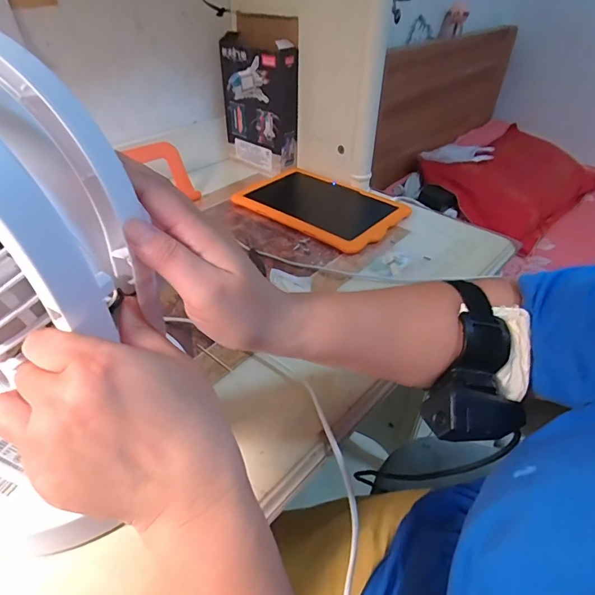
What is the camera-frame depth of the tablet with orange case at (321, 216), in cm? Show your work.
Opposite edges: (236, 193), (380, 240)
Physical span parallel to the image plane ≈ 25.9 cm
Span in pixels = √((380 − 236)² + (240 − 193)²) = 151 px
Focal length ≈ 410 px
Depth = focal length × physical span / span in pixels = 410 × 25.9 / 151 = 70.3 cm
